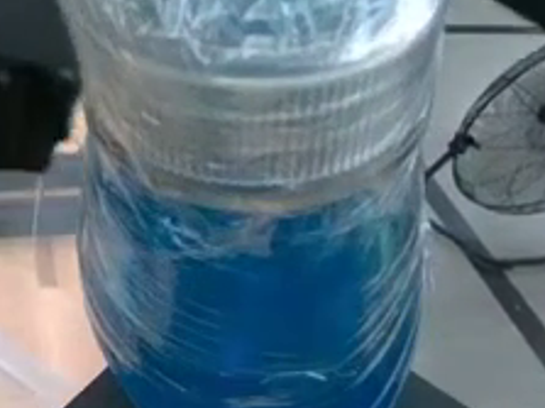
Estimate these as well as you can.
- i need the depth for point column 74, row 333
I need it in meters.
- 0.48 m.
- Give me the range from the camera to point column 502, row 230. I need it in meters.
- 2.10 m.
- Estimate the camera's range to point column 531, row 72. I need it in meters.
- 1.81 m.
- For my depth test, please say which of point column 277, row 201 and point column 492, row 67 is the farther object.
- Point column 492, row 67.
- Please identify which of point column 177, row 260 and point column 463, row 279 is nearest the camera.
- Point column 177, row 260.
